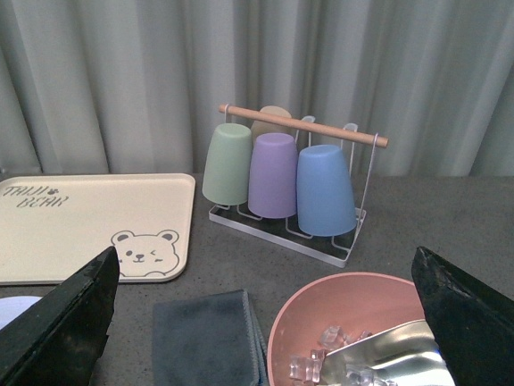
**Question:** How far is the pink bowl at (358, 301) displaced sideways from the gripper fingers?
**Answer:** The side offset from the fingertips to the pink bowl works out to 12.6 cm to the right.

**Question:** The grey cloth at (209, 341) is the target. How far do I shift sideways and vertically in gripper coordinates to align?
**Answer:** To line the gripper up with the grey cloth at (209, 341) in its own frame, it should move 3.0 cm to the left and 28.8 cm down.

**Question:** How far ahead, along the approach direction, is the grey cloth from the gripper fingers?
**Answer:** Along where the gripper points, the separation between its tips and the grey cloth is 17.3 cm.

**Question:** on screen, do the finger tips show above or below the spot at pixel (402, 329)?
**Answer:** In the image, the finger tips are above the spot at pixel (402, 329).

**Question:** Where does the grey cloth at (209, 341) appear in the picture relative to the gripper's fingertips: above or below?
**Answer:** In the picture, the grey cloth at (209, 341) is below the gripper's fingertips.

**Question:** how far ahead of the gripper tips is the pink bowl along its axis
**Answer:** In the pointing direction, the distance still to close between the jaws and the pink bowl is 17.8 cm.

